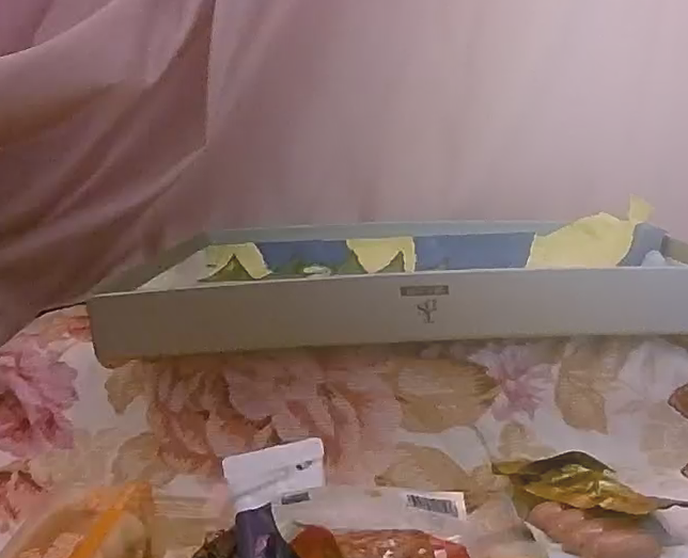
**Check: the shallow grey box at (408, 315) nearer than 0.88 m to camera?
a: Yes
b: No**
a

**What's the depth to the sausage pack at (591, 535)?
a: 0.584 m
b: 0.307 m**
b

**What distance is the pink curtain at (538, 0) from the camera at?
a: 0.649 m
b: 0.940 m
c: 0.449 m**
a

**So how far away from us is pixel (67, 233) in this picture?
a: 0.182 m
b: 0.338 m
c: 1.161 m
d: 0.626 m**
d

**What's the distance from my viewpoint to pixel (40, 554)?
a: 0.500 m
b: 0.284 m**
b

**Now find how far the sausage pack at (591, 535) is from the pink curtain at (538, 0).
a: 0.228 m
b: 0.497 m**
b

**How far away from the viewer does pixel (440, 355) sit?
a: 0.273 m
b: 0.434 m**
b

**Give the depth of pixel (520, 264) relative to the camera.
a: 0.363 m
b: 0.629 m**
b

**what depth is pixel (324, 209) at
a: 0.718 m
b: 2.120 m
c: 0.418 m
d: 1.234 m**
a

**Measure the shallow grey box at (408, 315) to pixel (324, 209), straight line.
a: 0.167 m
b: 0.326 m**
b

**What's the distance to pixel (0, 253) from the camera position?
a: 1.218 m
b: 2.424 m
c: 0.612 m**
c

